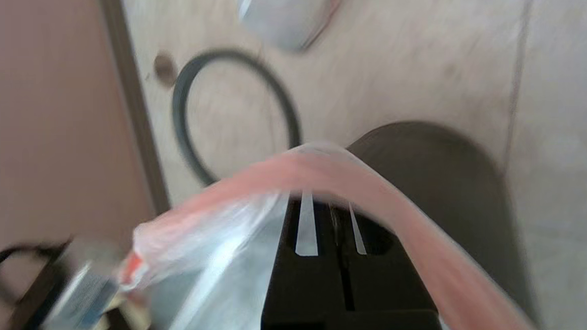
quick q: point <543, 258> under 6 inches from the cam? no
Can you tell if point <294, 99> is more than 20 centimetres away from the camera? yes
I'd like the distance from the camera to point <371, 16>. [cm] Roughly 36.0 centimetres from the viewpoint.
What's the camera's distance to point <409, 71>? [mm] Approximately 358 millimetres.
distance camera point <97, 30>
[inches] Somewhere near 23.0 inches.
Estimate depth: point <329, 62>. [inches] It's 16.1 inches away.
